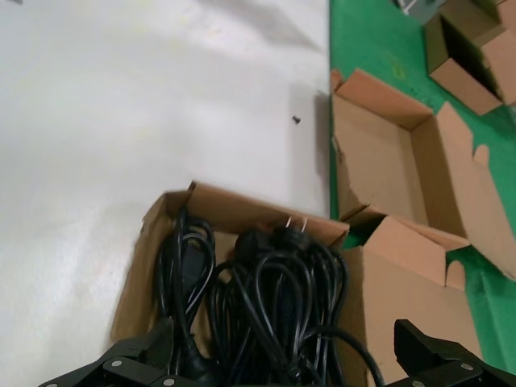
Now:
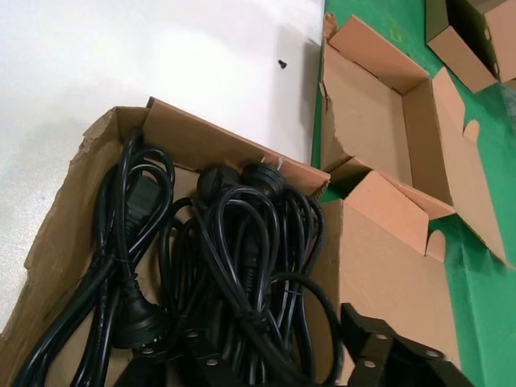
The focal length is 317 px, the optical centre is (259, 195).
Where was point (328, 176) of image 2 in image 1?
[347, 226]
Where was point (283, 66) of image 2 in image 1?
[297, 122]
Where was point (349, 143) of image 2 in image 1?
[363, 188]
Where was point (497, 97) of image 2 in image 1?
[504, 117]
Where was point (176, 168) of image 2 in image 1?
[216, 233]
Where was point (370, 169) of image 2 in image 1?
[385, 215]
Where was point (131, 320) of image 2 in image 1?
[193, 376]
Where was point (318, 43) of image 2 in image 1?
[327, 94]
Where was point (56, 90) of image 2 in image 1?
[112, 176]
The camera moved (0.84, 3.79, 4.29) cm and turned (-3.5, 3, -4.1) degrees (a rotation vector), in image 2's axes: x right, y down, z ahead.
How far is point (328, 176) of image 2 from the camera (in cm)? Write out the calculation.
In image 1: (347, 226)
Lens distortion: small
Without the rotation = (347, 226) rotated by (3.5, -3, 4.1) degrees = (327, 212)
Shift in y = 212 − 176 = 36 px
Pixels from centre = 212 − 195 = 17 px
Depth = (focal length × move down − pixels from centre × move ahead) / shift = (317 × 3.79 − 17 × 4.29) / 36 = (1201.43 − 72.93) / 36 = 1128.5 / 36 = 31.3 cm
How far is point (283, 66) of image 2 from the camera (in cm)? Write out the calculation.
In image 1: (297, 122)
Lens distortion: small
Without the rotation = (297, 122) rotated by (3.5, -3, 4.1) degrees = (287, 104)
Shift in y = 104 − 66 = 38 px
Pixels from centre = 104 − 195 = -91 px
Depth = (focal length × move down − pixels from centre × move ahead) / shift = (317 × 3.79 − (-91) × 4.29) / 38 = (1201.43 − (-390.39)) / 38 = 1591.82 / 38 = 41.9 cm
